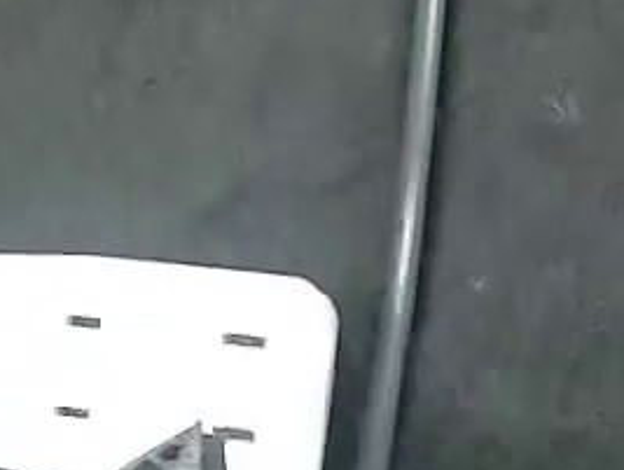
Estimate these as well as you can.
**how far away is the outlet socket near (x=139, y=361) from the surface at (x=524, y=3)
Tell me briefly.**
Approximately 72 millimetres.

**Find the distance between the outlet socket near (x=139, y=361) and the camera. Tell me briefly.**
That's 133 millimetres.

**I'd like the distance from the camera to the surface at (x=524, y=3). Tell me briefly.**
Around 150 millimetres.

**Find the depth of the surface at (x=272, y=293). Tell me briefly.**
About 134 millimetres from the camera.

**What's the distance to the surface at (x=40, y=181) from the camera position? Tell me briefly.**
154 millimetres.

**From this vantage point, how far off is the surface at (x=347, y=237)? Tell me briefly.**
I'd estimate 148 millimetres.

**Tell me how far into the scene the surface at (x=87, y=375) sits, measured from the camera. Tell me briefly.**
I'd estimate 134 millimetres.

**Let me know the depth of the surface at (x=326, y=415). Tell me briefly.**
The camera is 134 millimetres from the surface at (x=326, y=415).

